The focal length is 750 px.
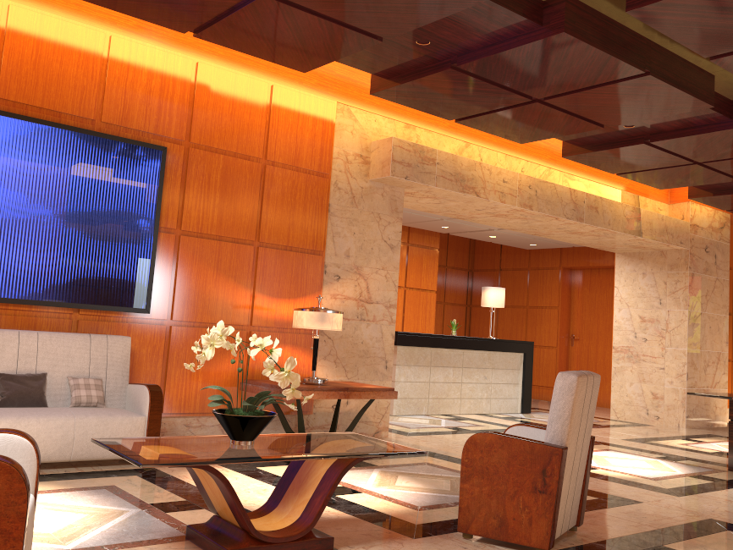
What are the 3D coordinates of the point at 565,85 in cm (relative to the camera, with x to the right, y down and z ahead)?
(168, -160, 626)

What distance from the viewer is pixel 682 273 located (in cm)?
1166

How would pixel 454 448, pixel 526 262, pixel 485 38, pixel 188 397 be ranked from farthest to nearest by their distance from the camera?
pixel 526 262 > pixel 454 448 > pixel 188 397 > pixel 485 38

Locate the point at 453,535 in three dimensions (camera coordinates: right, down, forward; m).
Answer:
(0.49, 1.46, 4.28)

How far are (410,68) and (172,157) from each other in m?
2.24

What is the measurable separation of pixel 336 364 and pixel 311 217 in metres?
1.53

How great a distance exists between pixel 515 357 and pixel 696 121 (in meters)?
5.52

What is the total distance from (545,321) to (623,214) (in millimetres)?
5082

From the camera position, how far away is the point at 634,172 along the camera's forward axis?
30.0 ft

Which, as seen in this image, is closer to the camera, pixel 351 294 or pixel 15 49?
pixel 15 49

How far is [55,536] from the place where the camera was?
3753mm

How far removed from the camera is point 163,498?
15.3 feet

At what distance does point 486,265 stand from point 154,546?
13551mm

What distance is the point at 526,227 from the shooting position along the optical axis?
415 inches

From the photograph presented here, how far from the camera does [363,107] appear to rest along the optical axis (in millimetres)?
8009

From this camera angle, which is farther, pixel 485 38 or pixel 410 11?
pixel 485 38

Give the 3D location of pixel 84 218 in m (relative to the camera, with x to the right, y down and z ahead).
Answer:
(-2.28, -0.46, 6.08)

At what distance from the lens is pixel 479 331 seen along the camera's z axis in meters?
16.6

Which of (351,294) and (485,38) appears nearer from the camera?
(485,38)

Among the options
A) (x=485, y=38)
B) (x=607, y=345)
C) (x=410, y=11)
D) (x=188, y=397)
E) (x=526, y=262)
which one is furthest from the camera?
(x=526, y=262)

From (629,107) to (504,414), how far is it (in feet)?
20.4

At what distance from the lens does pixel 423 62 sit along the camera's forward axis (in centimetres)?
621

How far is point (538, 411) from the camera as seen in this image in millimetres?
12563
